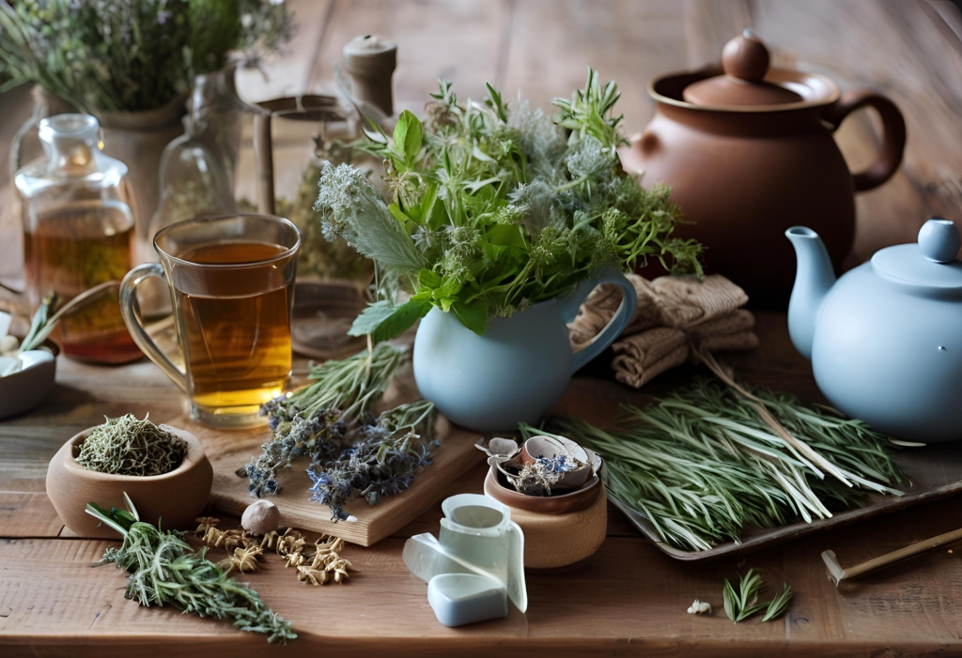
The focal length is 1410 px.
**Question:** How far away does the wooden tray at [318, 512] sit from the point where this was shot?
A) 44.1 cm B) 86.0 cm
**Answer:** B) 86.0 cm

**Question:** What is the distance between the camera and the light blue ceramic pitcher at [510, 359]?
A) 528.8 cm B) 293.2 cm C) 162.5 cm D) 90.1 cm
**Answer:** D) 90.1 cm

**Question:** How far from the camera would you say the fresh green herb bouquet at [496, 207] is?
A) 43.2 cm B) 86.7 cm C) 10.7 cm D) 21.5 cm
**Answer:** B) 86.7 cm

